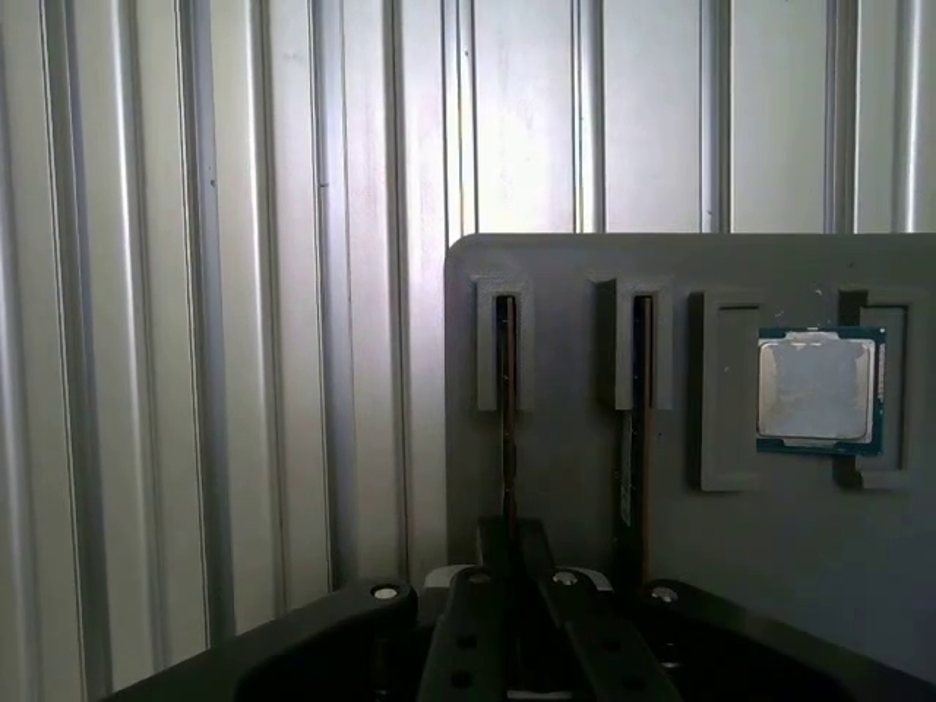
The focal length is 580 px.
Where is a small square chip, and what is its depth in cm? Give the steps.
Pixel: (821, 376)
Endpoints: (819, 453), (822, 328)
Span in the image = √((822 − 819)² + (453 − 328)²) = 125 px
Actual span ≈ 3.6 cm
Distance from the camera = focal length × actual span ÷ span in the image = 580 × 3.6 ÷ 125 = 16.7 cm
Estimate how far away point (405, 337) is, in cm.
17.7
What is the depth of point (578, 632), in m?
0.091
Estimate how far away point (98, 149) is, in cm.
17.3
